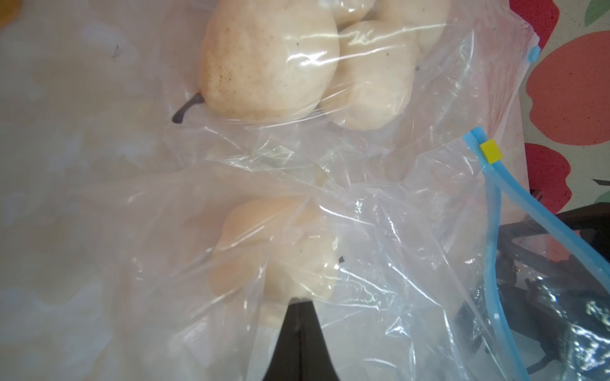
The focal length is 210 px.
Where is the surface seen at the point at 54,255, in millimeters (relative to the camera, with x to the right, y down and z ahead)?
(-131, 34, 113)

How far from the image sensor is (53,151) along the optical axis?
4.39 inches

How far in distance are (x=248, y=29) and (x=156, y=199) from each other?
106 mm

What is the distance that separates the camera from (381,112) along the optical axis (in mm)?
144

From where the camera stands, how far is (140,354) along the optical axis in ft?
0.437

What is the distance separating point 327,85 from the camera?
0.408 feet

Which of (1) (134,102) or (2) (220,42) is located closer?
(2) (220,42)

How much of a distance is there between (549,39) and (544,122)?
15.0 centimetres

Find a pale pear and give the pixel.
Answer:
(274, 250)

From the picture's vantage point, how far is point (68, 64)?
0.371 ft

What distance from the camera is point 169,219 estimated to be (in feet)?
0.450

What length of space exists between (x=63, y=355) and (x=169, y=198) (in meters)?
0.094

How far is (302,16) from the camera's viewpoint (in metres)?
0.106

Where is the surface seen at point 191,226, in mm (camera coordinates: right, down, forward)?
(-73, 25, 143)

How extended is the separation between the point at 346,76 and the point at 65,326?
0.205 m

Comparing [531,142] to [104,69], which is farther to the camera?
[531,142]

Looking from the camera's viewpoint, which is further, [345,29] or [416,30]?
[416,30]

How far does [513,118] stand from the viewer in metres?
0.411
